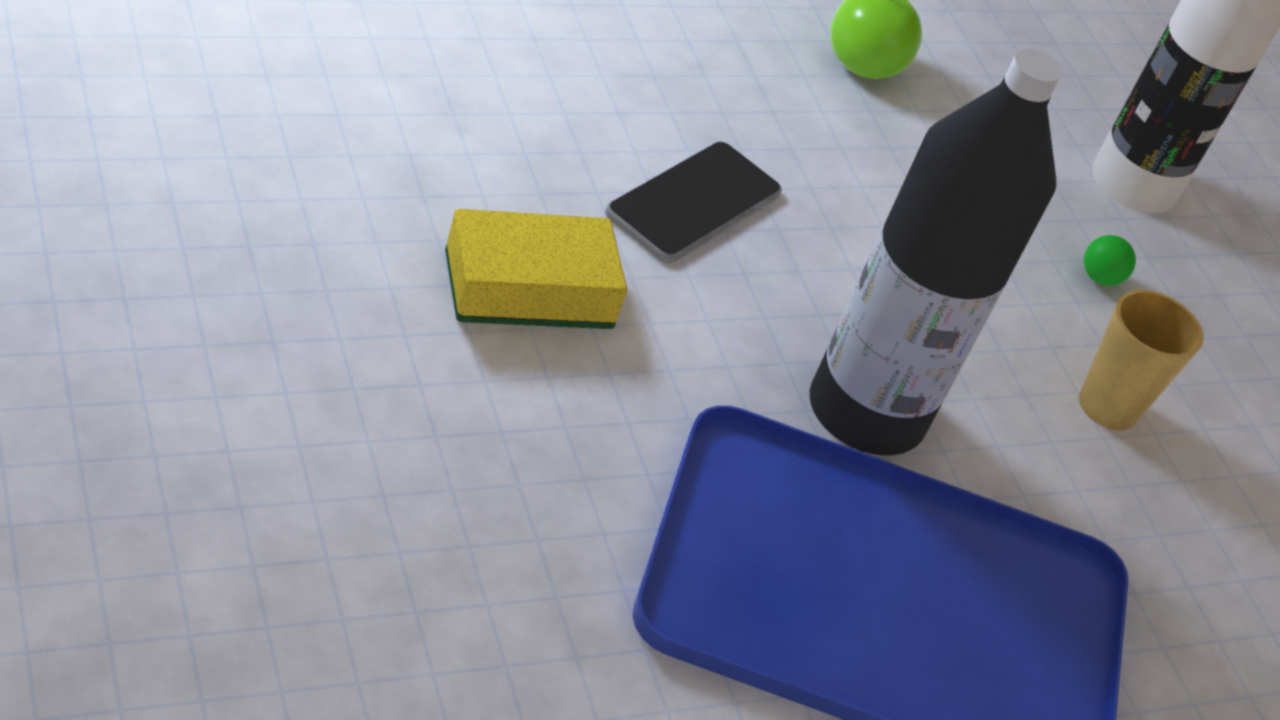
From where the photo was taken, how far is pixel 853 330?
1.358m

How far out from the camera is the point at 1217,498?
1462mm

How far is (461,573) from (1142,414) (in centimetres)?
53.6

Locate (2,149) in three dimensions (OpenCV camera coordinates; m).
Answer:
(-0.436, -0.144, 1.395)

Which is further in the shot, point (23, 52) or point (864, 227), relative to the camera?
point (864, 227)

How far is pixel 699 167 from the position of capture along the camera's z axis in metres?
1.557

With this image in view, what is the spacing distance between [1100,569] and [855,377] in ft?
0.695

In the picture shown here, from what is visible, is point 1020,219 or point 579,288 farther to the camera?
point 579,288

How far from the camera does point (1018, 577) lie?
135.6cm

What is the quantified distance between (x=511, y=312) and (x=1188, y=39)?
1.906 feet

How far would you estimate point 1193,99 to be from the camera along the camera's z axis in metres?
1.593

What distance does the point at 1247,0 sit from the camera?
1.536 m

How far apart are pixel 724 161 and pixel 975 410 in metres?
0.280

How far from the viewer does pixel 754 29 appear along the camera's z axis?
5.623 ft

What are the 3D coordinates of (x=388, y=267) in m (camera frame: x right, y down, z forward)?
(-0.174, -0.064, 1.411)

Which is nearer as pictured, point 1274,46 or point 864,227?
point 864,227

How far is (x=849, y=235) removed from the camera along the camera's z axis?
1.560 meters
